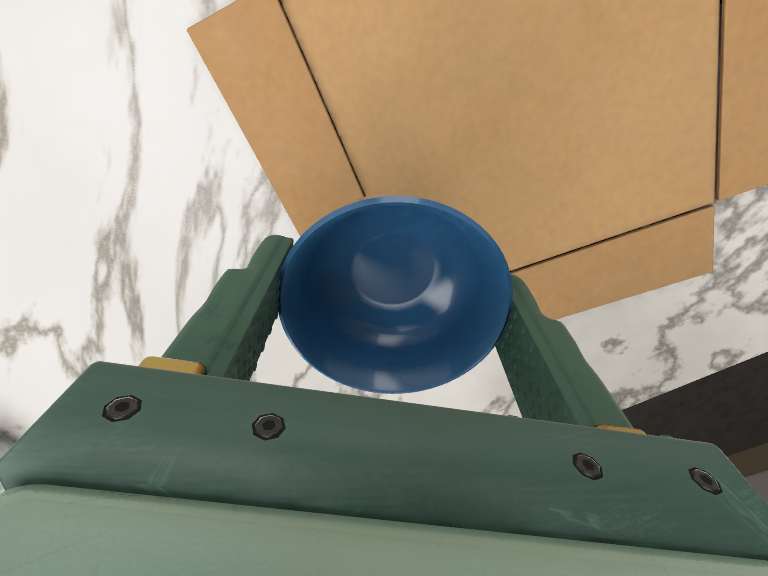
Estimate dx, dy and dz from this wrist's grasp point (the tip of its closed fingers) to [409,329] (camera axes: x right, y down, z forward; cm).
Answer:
(0.7, 2.2, 1.4)

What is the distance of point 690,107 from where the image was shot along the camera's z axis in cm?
21.3

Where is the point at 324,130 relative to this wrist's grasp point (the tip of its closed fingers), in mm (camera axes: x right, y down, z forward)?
(-37, -84, 64)

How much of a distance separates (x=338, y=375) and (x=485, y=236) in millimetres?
76

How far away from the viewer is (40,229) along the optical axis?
253 millimetres

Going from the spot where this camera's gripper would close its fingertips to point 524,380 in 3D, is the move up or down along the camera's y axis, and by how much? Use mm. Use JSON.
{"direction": "down", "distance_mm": 32}

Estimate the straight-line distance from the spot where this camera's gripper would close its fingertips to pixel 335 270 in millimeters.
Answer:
23

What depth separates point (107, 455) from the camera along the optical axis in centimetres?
4.9

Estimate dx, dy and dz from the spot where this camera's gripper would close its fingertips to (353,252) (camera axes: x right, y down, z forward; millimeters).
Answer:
(-16, -10, 1)

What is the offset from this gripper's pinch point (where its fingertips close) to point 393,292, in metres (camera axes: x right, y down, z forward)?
(0.000, 0.006, 0.011)

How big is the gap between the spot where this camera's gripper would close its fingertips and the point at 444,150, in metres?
0.109

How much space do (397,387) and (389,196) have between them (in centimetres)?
7.7

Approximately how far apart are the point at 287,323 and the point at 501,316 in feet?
0.244

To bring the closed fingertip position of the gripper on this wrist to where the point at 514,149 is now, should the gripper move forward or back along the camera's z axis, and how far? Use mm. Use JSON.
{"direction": "forward", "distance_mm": 72}

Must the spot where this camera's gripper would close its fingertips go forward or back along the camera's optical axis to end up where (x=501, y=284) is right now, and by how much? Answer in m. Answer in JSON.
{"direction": "back", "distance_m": 0.024}

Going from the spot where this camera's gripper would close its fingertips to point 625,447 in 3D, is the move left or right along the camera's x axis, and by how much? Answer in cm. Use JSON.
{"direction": "right", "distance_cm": 3.8}

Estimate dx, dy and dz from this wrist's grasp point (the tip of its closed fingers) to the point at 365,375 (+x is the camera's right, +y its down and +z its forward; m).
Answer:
(-0.011, 0.039, 0.002)

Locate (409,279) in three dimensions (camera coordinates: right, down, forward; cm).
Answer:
(1.1, -0.4, 16.0)

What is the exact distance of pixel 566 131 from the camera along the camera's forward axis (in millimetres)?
219

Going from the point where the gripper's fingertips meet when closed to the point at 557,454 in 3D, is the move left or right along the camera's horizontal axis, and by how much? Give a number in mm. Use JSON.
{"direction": "right", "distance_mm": 24}
